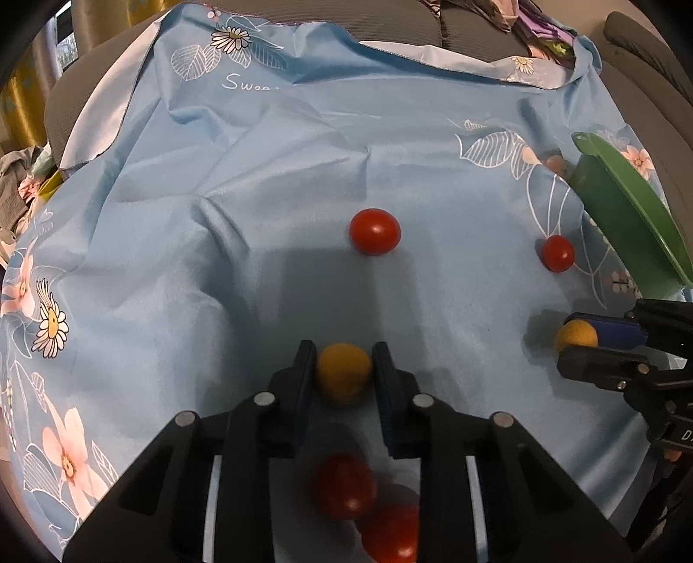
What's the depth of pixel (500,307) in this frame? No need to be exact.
0.14 metres
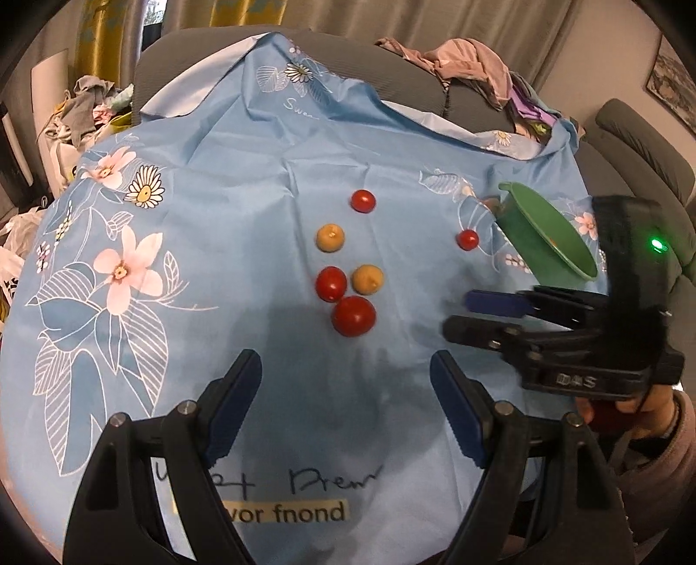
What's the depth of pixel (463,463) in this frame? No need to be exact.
0.15 metres
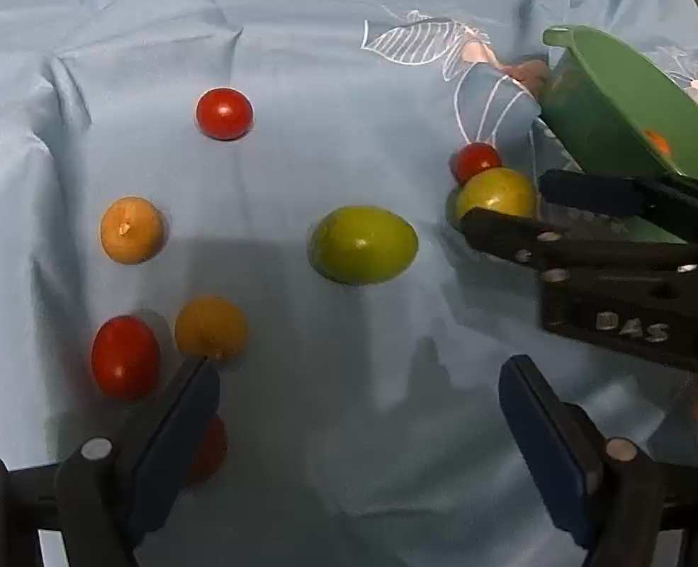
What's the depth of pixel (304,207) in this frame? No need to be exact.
0.20 metres
